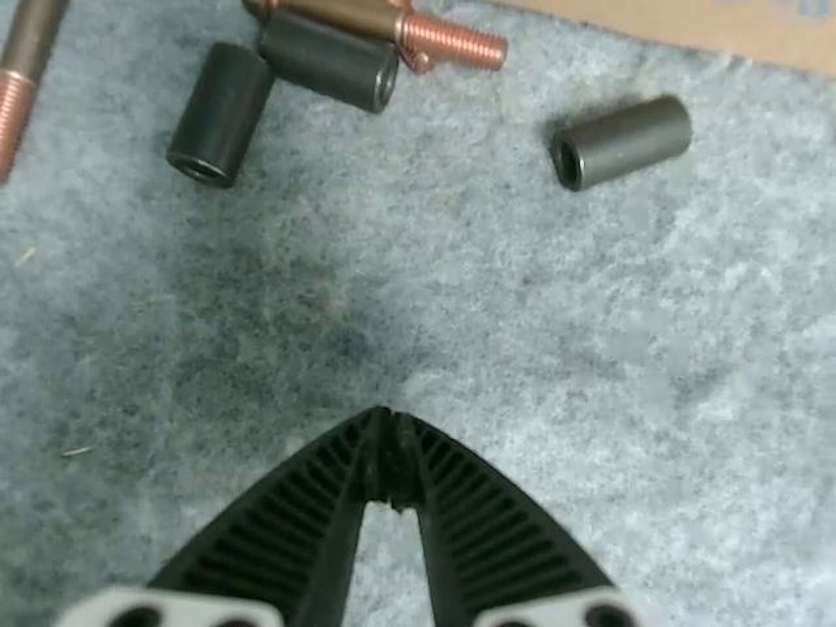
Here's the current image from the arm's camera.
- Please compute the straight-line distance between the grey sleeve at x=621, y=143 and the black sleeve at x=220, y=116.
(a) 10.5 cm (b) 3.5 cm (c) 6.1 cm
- a
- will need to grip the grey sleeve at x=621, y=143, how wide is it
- 1.8 cm
